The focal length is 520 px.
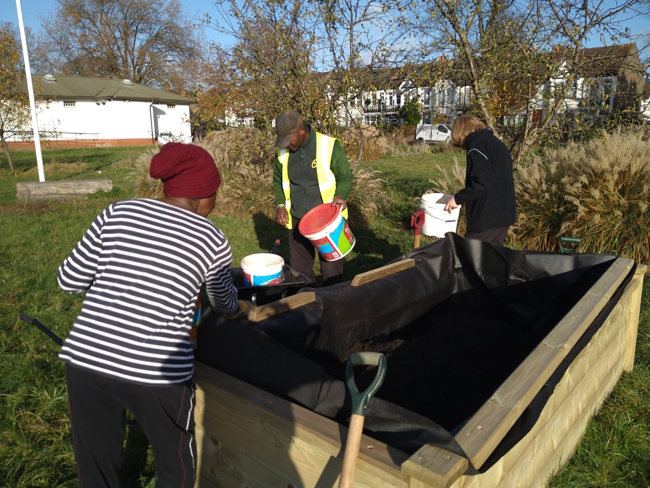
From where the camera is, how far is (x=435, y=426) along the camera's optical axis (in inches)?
65.0

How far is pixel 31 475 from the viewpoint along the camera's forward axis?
8.55 ft

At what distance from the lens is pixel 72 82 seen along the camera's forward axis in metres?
36.1

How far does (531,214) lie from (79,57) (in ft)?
150

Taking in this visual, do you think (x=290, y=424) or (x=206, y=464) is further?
(x=206, y=464)

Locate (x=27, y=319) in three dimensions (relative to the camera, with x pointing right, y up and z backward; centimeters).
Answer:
(-124, -32, -217)

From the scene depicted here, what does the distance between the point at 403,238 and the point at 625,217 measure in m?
2.60

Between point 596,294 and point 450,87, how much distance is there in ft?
17.6

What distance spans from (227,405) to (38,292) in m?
3.67

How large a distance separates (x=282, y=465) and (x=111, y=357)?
71 cm

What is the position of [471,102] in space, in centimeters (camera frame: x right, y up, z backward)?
(209, 201, -738)

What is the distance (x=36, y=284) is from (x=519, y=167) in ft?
18.4

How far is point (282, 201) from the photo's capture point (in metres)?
4.29

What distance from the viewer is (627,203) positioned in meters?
5.37

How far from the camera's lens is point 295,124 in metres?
3.78

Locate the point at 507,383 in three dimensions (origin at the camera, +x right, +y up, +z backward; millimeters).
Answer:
(672, -514, -1903)

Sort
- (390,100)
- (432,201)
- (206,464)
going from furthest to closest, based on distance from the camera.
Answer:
(390,100) > (432,201) > (206,464)

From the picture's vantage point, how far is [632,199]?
5405 millimetres

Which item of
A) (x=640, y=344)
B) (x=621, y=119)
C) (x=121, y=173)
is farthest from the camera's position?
(x=121, y=173)

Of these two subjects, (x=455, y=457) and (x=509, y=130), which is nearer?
(x=455, y=457)

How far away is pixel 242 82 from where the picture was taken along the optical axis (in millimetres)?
8639

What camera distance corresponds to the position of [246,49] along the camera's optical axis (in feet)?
27.2

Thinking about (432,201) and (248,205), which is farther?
(248,205)
